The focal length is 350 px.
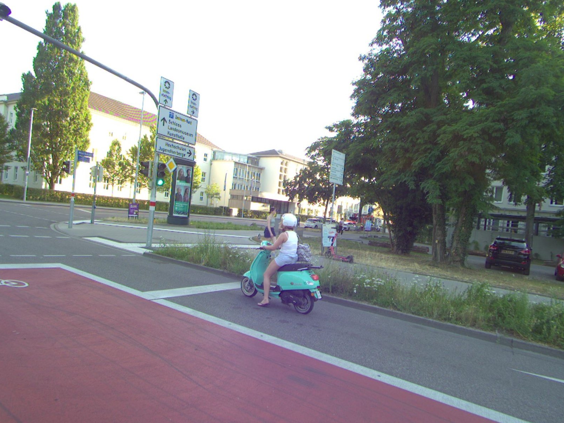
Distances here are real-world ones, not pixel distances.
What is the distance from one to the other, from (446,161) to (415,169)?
1.51 metres

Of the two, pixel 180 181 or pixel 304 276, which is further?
pixel 180 181

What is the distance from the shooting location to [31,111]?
36.6 m

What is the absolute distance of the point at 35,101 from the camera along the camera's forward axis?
121 ft

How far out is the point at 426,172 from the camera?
52.9 feet

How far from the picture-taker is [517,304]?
6.38 metres

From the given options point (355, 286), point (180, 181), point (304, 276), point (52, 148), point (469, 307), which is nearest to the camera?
point (304, 276)

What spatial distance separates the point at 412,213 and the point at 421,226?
3.32 ft

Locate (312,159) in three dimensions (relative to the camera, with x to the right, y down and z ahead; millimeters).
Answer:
(3288, -5467, 38328)

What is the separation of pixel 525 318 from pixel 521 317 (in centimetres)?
15

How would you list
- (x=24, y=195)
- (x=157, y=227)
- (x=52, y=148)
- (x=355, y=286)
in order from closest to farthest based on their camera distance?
(x=355, y=286)
(x=157, y=227)
(x=24, y=195)
(x=52, y=148)

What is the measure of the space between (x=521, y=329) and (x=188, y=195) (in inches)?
838

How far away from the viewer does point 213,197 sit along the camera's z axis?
61.4 m

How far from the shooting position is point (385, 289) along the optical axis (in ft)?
25.4

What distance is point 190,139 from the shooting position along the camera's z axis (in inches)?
529

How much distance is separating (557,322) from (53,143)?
43.2 metres

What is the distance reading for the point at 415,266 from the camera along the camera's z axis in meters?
13.3

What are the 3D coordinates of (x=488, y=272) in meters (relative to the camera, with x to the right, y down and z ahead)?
(9.00, 2.58, 15.27)

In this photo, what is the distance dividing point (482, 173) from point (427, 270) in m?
5.18

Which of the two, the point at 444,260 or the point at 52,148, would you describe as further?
the point at 52,148

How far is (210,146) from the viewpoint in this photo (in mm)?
77176

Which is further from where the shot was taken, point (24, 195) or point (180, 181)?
point (24, 195)

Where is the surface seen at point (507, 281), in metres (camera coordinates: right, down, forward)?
(7.94, 2.39, 12.34)
